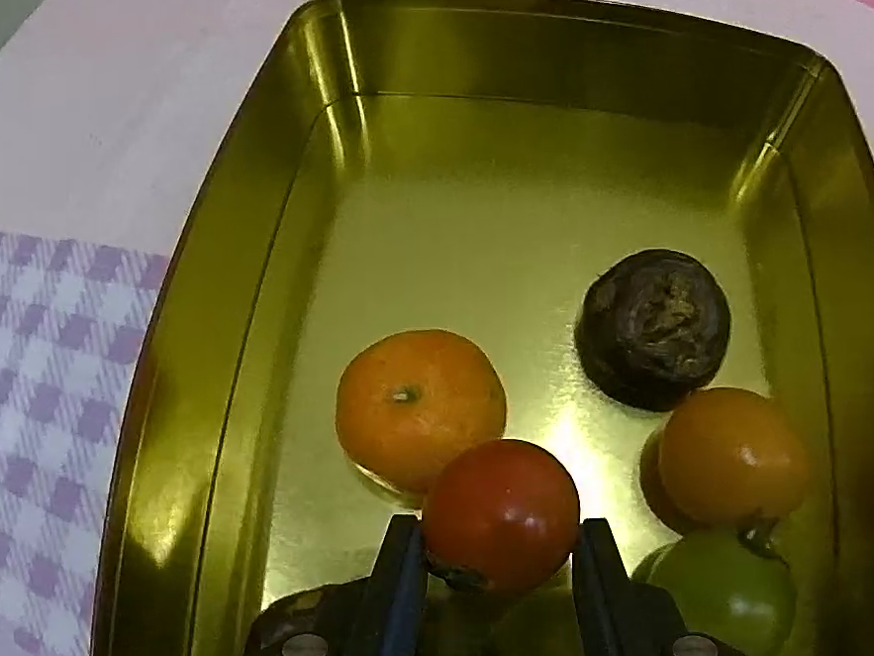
After exchanging the two side halves of this picture, would the right half contain the dark wrinkled fruit near (654,317)?
No.
Turning the camera which way, right or left, would fail to move the dark wrinkled fruit near (654,317) toward the centre of the frame?
Left.
